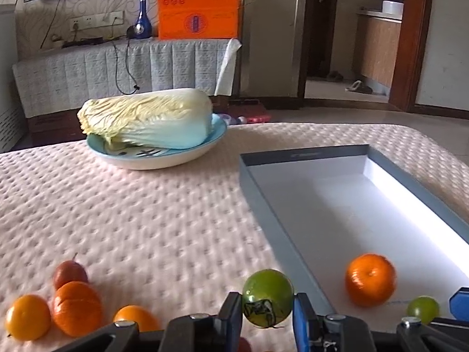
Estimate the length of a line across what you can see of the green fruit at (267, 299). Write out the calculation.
Actual span ≈ 2.7 cm
Opposite edges: (267, 269), (267, 327)
Span in the image = 327 - 269 = 58 px
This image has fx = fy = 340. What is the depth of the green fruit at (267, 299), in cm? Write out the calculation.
Depth = focal length * actual span / span in the image = 340 * 2.7 / 58 = 15.8 cm
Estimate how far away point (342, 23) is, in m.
3.047
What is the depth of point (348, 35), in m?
3.128
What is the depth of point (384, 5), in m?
2.654
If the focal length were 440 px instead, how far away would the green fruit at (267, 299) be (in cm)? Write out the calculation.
Depth = focal length * actual span / span in the image = 440 * 2.7 / 58 = 20.5 cm
